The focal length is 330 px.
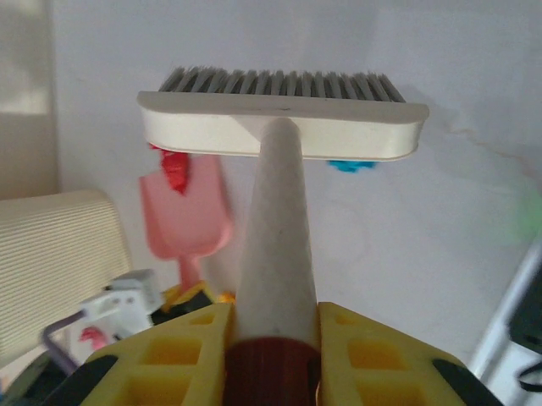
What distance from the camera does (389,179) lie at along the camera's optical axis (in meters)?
0.308

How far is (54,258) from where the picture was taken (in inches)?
18.16

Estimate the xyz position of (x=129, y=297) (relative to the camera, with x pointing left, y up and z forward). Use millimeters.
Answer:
(136, -91, 320)

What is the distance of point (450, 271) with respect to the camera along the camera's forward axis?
11.69 inches

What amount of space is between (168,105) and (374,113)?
0.101 metres

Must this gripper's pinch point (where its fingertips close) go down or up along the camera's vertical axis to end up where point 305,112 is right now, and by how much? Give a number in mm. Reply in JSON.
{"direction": "up", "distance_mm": 77}

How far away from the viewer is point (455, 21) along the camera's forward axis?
0.254m

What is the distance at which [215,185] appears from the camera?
0.424 m

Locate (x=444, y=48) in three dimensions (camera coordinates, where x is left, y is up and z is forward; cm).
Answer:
(-13.9, 12.3, 26.2)

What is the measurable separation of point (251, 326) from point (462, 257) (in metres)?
0.274

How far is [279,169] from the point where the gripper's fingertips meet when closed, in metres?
0.056

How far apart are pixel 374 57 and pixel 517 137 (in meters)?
0.130

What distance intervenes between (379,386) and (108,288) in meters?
0.336

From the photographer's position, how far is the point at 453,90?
265mm

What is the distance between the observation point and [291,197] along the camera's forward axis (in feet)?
0.375

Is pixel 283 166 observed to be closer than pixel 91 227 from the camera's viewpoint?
Yes

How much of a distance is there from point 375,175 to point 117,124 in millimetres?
395

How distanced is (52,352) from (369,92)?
313mm

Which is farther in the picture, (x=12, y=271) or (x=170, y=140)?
(x=12, y=271)

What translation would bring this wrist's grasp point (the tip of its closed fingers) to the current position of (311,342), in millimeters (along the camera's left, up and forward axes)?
(-8, 2, -19)

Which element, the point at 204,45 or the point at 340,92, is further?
the point at 204,45

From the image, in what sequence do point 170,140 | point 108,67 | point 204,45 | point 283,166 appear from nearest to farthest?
1. point 283,166
2. point 170,140
3. point 204,45
4. point 108,67

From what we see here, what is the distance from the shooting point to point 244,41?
357 mm

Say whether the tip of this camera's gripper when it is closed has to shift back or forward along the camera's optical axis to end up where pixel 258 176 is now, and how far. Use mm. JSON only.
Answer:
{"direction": "forward", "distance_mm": 36}

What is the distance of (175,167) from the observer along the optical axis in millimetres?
428

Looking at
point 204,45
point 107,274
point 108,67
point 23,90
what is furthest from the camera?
point 23,90

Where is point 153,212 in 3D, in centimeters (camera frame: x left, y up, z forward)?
(16.7, -1.4, 48.1)
